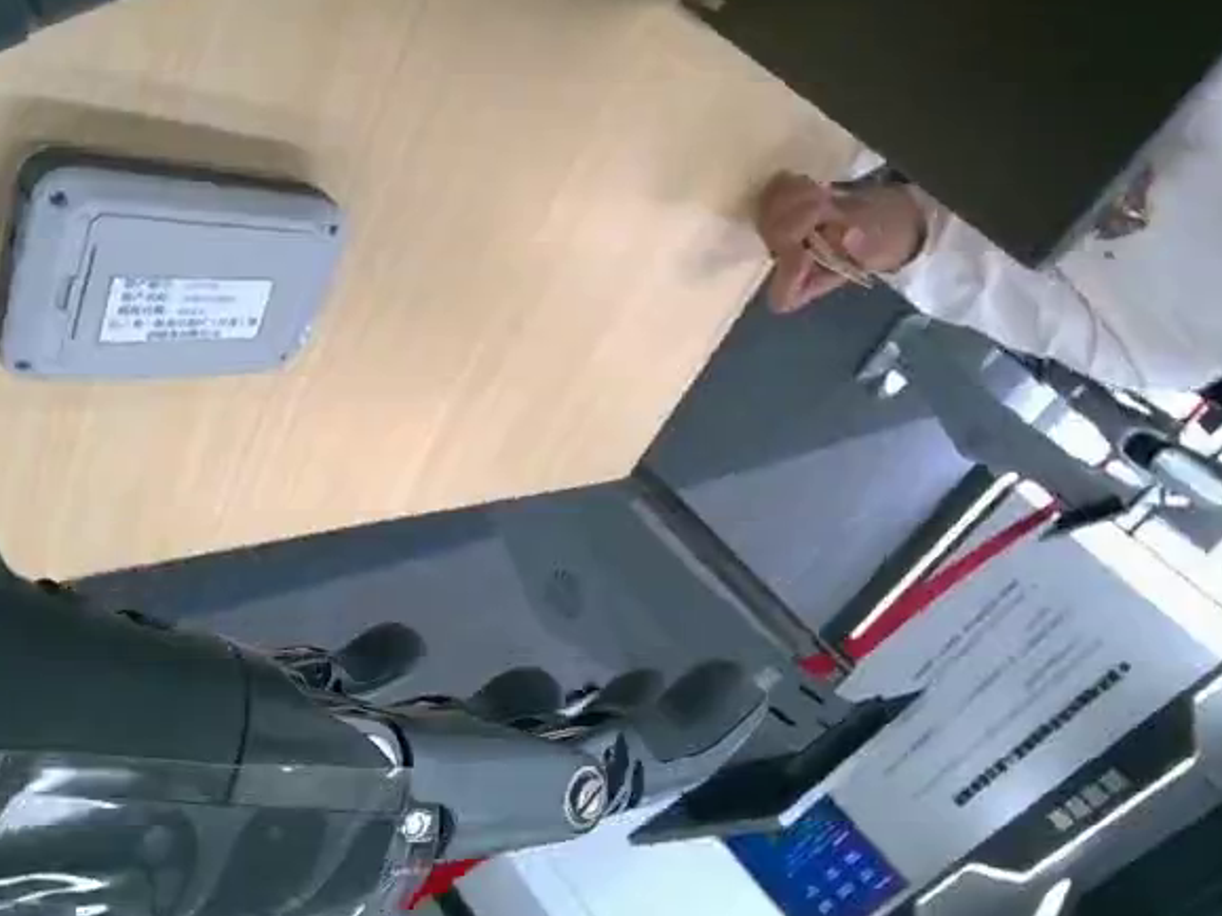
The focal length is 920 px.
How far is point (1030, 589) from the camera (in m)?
6.84
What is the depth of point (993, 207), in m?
0.28
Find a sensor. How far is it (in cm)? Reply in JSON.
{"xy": [165, 262], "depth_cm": 33.4}
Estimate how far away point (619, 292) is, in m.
0.60
